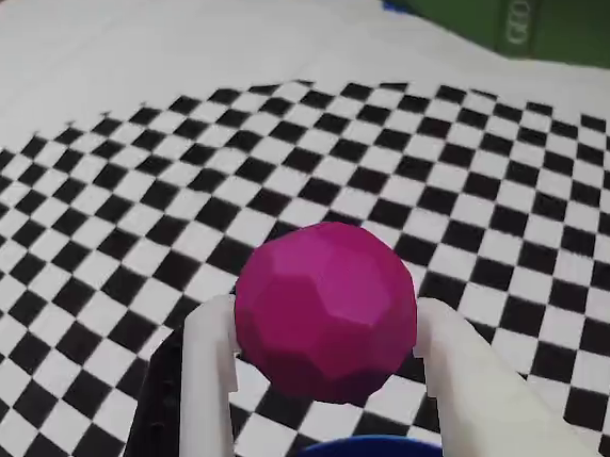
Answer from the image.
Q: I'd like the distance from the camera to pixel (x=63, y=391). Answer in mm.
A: 230 mm
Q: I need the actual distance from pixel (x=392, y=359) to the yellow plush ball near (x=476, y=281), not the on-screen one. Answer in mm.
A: I don't see any yellow plush ball in this image.
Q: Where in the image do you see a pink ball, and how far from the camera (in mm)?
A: (x=325, y=310), 102 mm
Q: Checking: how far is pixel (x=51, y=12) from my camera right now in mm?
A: 524 mm
